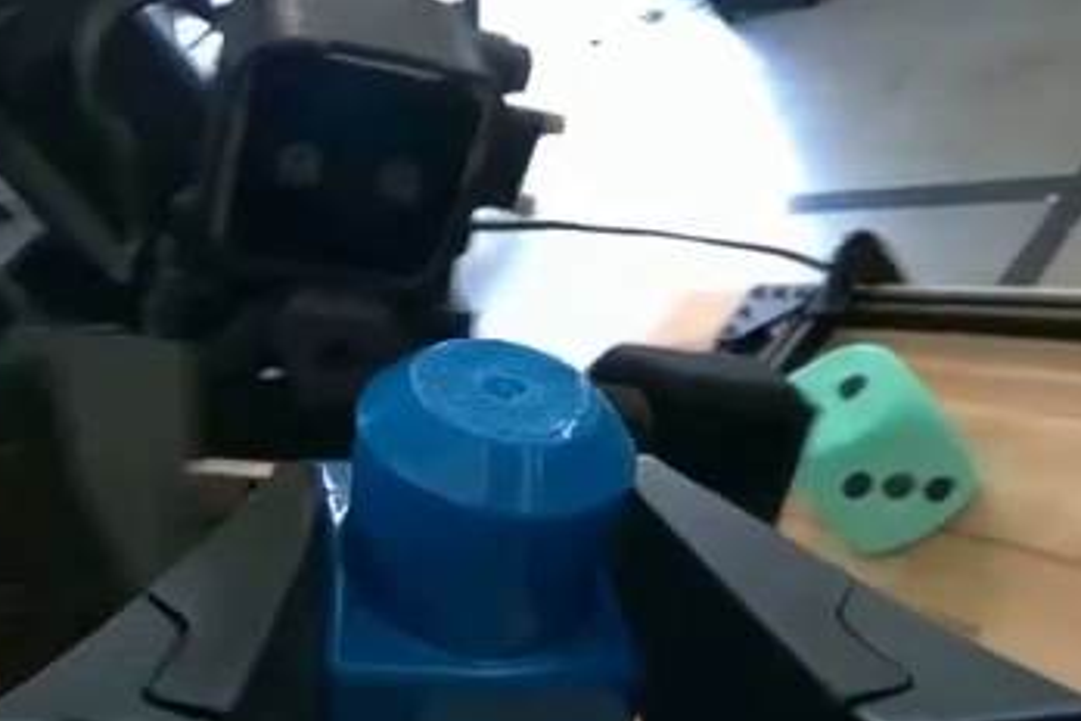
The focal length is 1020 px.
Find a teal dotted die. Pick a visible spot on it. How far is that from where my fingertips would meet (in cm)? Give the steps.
Where the fingertips would meet: at (491, 519), depth ~ 10.9 cm
Teal dotted die: at (883, 470), depth ~ 51.5 cm
Forward = object depth - fingertip depth = 51.5 - 10.9 = 40.6 cm
Right of the fingertips ~ 24.0 cm
Down from the fingertips ~ 4.5 cm
Straight-line distance = sqrt(forward**2 + right**2 + down**2) = sqrt(40.6**2 + 24.0**2 + 4.5**2) = 47.4 cm
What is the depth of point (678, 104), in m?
3.46
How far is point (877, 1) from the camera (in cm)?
301.8
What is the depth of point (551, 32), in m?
4.35
